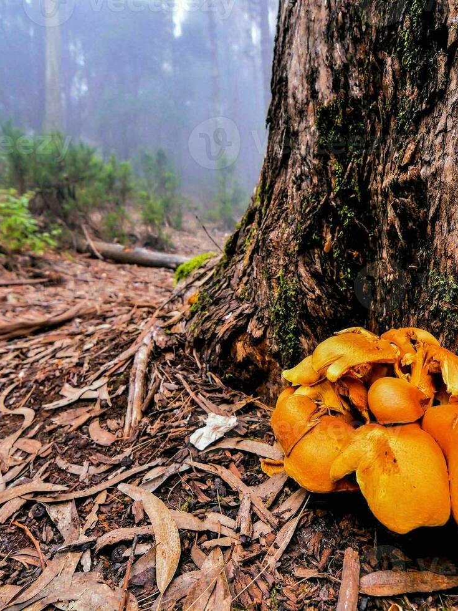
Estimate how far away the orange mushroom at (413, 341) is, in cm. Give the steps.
Endpoints: (380, 335), (440, 344)
Actual size ≈ 4.4 cm
Apparent size = √((440 - 380)² + (344 - 335)²) = 61 px
Focal length ≈ 550 px
Depth = focal length × actual size / apparent size = 550 × 4.4 / 61 = 39.7 cm
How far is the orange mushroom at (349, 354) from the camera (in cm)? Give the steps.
Endpoints: (313, 368), (392, 344)
Actual size ≈ 5.8 cm
Apparent size = √((392 - 313)² + (368 - 344)²) = 83 px
Depth = focal length × actual size / apparent size = 550 × 5.8 / 83 = 38.4 cm
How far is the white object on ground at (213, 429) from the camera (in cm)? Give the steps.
Endpoints: (195, 447), (234, 416)
Actual size ≈ 4.5 cm
Apparent size = √((234 - 195)² + (447 - 416)²) = 50 px
Depth = focal length × actual size / apparent size = 550 × 4.5 / 50 = 49.5 cm
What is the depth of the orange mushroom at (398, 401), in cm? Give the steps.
Endpoints: (367, 401), (428, 401)
Actual size ≈ 4.0 cm
Apparent size = 428 - 367 = 61 px
Depth = focal length × actual size / apparent size = 550 × 4.0 / 61 = 36.1 cm
